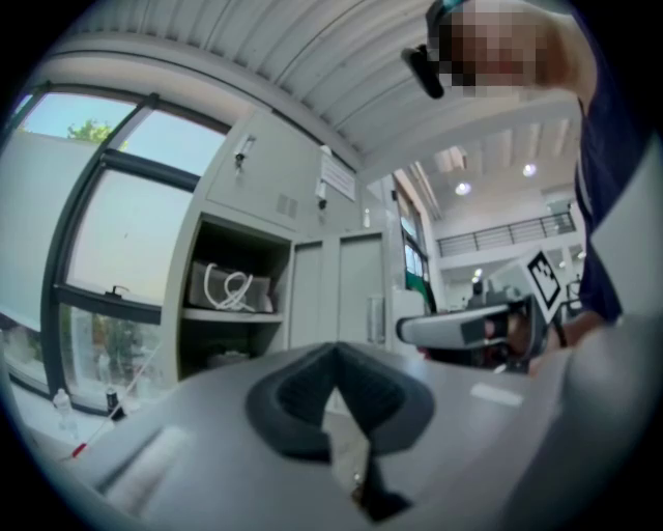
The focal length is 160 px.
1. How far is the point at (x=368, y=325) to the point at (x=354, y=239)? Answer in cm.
19.6 centimeters
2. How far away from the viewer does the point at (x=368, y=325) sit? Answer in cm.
30.5 centimeters
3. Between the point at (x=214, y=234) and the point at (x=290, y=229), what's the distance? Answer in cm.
21.6 centimeters
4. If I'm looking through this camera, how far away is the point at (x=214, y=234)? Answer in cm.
37.0 centimeters
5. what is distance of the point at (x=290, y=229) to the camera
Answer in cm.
43.0 centimeters
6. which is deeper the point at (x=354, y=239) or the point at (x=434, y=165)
the point at (x=434, y=165)
